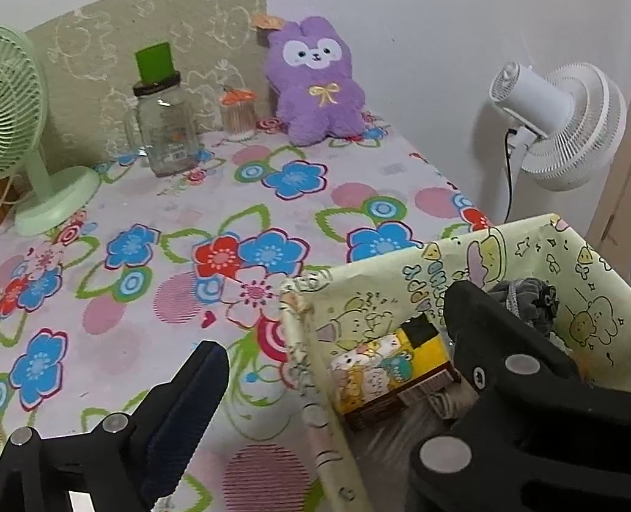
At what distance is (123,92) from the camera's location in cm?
53.8

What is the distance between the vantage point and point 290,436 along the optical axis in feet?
0.76

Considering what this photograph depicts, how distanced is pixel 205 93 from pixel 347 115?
256 mm

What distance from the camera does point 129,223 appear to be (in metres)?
0.44

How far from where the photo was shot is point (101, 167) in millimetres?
577

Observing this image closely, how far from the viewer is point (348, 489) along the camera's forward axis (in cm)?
11.9

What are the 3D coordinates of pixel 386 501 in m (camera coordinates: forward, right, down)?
(0.180, 0.036, 0.141)

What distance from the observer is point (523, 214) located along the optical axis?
102.5 centimetres

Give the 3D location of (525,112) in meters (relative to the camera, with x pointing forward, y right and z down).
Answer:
(0.579, 0.380, -0.265)

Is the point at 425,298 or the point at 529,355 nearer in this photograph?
the point at 529,355

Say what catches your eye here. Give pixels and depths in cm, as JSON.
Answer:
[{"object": "floral table", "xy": [117, 305], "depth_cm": 33.5}, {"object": "white floor fan", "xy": [565, 127], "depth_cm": 56.6}, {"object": "green lid", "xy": [154, 62], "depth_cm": 42.0}, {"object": "small orange-topped holder", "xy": [238, 115], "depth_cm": 54.8}, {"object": "purple plush", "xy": [318, 84], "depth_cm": 50.3}]

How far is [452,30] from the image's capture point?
60.7 centimetres

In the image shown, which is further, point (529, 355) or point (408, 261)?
point (408, 261)

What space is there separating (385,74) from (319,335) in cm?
58.6

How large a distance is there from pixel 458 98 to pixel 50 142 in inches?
32.42

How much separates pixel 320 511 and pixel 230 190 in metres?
0.38

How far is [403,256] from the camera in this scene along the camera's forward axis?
8.11 inches

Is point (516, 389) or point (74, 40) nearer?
point (516, 389)
